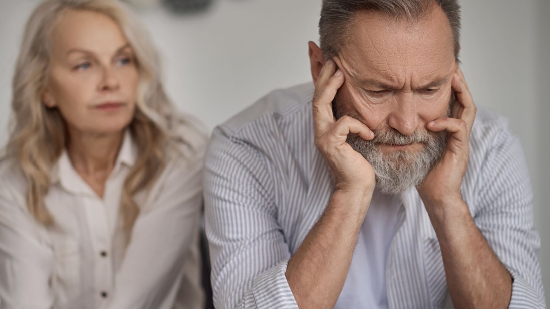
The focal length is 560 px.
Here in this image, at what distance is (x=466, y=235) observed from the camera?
4.51 feet

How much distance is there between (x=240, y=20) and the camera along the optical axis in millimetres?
3236

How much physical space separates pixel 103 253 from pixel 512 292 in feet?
4.56

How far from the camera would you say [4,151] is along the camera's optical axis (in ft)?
7.13

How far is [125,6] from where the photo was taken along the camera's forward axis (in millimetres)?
2181

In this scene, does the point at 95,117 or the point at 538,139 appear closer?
the point at 95,117

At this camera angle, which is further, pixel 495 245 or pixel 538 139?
pixel 538 139

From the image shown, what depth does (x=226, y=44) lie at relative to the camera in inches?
129

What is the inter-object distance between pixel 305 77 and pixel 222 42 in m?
0.52

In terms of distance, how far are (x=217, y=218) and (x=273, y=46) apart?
6.25 ft

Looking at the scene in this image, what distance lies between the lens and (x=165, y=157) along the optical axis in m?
2.11

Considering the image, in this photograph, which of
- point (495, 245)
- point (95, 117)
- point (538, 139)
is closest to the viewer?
point (495, 245)

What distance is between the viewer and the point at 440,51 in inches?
51.1

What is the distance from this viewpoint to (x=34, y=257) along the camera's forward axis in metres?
1.98

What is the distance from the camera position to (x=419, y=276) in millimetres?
1520

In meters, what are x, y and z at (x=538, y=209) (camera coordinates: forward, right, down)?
(2.89, 1.35, 0.28)

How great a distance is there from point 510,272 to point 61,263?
1.52m

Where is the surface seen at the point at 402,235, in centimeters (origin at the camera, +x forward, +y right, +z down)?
(152, 35, 22)

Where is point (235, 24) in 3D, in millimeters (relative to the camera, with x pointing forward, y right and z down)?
(3244, -229, -752)

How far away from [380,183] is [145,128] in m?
1.11

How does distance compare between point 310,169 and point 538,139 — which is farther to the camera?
point 538,139

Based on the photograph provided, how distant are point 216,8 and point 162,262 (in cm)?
177

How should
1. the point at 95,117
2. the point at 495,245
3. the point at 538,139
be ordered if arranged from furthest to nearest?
the point at 538,139, the point at 95,117, the point at 495,245
